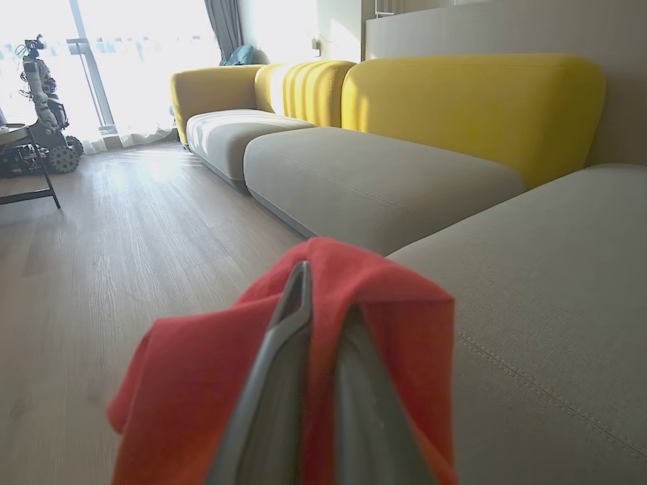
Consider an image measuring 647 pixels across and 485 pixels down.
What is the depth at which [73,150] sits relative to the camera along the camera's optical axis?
2.687 m

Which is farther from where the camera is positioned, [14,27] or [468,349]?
[14,27]

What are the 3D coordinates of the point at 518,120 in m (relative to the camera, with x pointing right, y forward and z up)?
(0.637, 1.053, 0.401)

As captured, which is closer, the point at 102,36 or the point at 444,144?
the point at 444,144

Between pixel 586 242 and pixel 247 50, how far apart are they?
11.332 feet

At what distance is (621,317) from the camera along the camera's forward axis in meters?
0.422

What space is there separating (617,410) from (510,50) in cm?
141.2

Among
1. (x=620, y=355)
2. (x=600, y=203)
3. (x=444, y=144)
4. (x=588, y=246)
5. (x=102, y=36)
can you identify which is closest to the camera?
(x=620, y=355)

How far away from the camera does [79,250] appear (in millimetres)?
1443

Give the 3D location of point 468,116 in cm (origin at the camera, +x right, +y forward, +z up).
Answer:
(53.5, 120.4, 46.7)

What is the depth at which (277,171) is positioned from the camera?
4.456 ft

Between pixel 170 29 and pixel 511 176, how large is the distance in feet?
11.862

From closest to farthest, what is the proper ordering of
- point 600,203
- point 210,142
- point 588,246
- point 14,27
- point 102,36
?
point 588,246 → point 600,203 → point 210,142 → point 14,27 → point 102,36

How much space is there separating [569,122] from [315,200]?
2.799 feet

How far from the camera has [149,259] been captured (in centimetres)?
134.2

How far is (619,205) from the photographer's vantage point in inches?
28.79

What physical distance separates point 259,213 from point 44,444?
3.854ft

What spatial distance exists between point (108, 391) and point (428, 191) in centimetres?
93.8

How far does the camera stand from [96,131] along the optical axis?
3.200 m

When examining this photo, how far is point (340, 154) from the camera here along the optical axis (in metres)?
1.201

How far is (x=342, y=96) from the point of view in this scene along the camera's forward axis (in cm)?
182.9

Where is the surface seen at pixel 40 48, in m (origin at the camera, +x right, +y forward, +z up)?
(-2.141, 2.364, 1.463)

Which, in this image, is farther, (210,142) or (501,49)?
(210,142)
